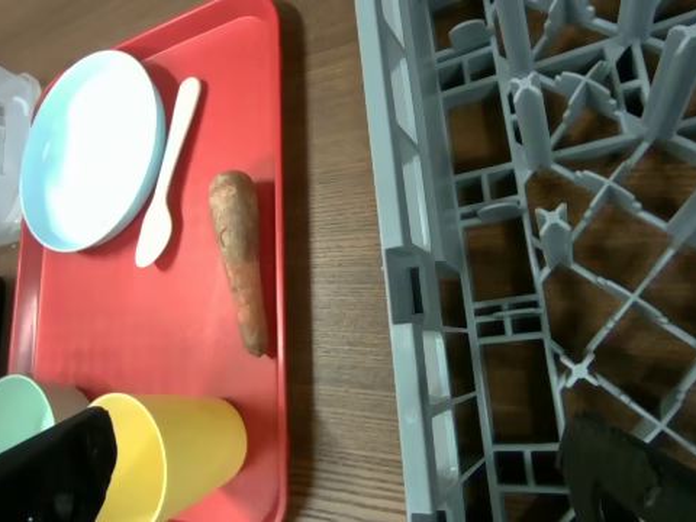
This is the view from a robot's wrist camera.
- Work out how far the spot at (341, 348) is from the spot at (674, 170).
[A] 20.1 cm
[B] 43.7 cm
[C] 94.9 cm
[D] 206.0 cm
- [A]
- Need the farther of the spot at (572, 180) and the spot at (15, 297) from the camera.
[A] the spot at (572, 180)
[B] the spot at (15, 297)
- [B]
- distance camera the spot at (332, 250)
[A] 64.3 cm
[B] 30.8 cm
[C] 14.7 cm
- [B]
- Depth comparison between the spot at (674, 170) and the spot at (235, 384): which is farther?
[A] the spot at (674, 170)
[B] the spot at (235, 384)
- [B]
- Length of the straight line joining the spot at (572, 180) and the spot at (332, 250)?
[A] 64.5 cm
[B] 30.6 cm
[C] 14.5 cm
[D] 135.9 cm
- [C]
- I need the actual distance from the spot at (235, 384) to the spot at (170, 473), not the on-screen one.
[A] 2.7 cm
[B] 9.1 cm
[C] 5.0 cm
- [B]
